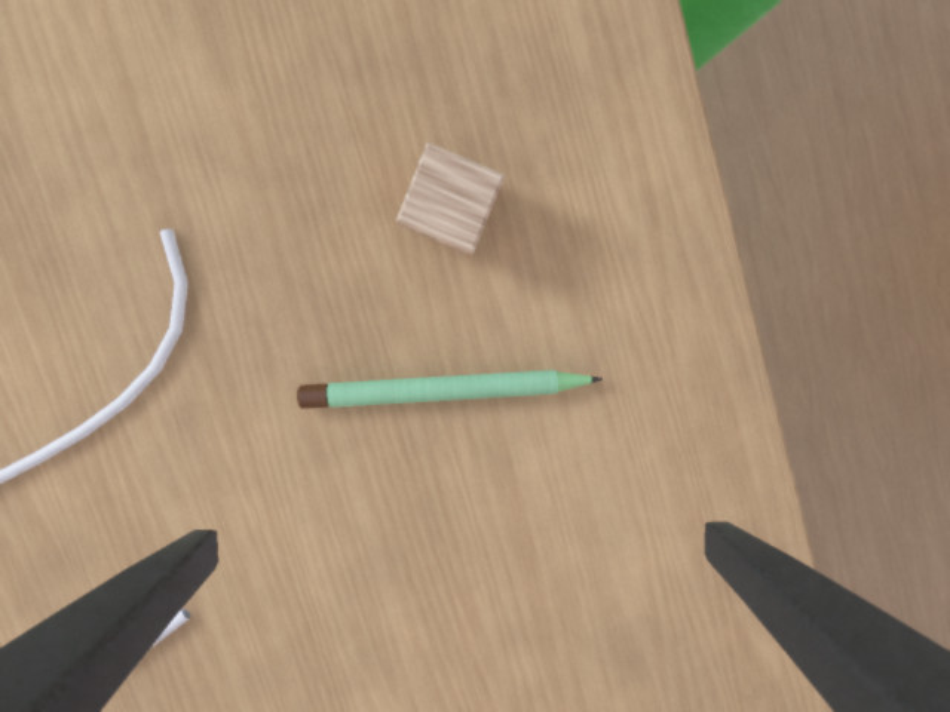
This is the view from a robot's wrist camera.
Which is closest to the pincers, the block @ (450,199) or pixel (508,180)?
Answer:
block @ (450,199)
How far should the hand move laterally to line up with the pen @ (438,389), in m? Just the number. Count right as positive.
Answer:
-0.009
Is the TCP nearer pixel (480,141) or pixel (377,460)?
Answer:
pixel (377,460)
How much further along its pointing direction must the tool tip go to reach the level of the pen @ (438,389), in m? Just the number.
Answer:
0.155
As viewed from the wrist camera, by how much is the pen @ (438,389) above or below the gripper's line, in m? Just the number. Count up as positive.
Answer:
0.004
